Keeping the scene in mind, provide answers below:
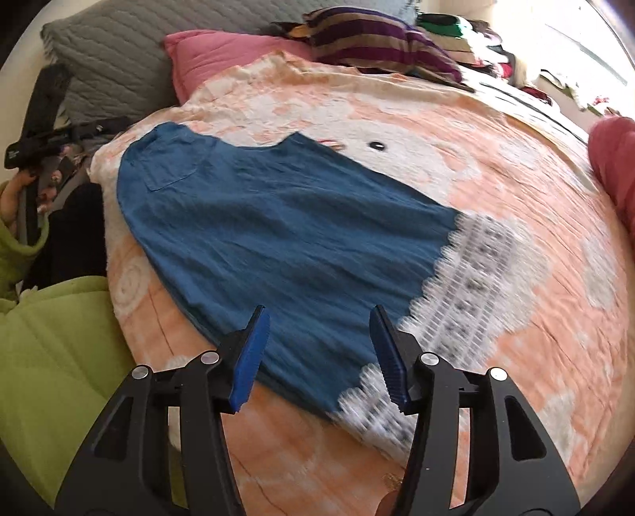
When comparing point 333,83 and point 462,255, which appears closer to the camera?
point 462,255

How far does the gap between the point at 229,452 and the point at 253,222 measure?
0.178 metres

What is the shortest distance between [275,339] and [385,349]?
7.9 cm

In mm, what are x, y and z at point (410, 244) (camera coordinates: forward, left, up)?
(187, -76, 7)

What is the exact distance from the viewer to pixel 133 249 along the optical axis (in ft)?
0.701

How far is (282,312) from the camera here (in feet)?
0.510

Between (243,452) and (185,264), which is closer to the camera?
(243,452)

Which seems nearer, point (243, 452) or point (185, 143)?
point (243, 452)

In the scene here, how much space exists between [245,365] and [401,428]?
88 millimetres

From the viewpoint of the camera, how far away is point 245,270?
173mm

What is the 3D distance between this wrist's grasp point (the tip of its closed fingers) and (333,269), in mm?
53

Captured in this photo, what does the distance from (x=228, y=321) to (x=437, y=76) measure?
89.5cm

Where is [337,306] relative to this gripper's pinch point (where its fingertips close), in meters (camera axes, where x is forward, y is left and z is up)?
(0.027, -0.012, 0.002)

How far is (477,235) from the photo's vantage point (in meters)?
0.179

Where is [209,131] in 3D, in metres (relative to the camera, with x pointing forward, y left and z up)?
(0.406, 0.213, 0.241)

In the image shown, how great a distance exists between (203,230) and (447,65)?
916 millimetres

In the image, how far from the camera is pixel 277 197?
21.4 cm

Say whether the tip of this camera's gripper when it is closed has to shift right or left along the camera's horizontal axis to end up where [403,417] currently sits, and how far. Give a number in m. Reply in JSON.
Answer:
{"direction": "right", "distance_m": 0.044}

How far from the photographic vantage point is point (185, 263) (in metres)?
0.178

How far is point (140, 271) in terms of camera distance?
19.3 centimetres

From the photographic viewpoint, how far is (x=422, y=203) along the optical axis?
219 millimetres

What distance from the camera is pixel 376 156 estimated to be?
29.6 cm

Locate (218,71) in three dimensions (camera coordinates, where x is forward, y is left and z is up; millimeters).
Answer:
(508, 279, 515)

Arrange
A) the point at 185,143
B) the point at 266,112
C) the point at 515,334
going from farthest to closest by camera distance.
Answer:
1. the point at 266,112
2. the point at 185,143
3. the point at 515,334

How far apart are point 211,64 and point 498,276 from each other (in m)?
0.812

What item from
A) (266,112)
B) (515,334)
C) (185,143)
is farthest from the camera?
(266,112)

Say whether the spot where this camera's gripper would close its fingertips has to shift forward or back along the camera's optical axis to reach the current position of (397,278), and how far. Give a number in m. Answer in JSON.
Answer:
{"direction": "forward", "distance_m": 0.038}
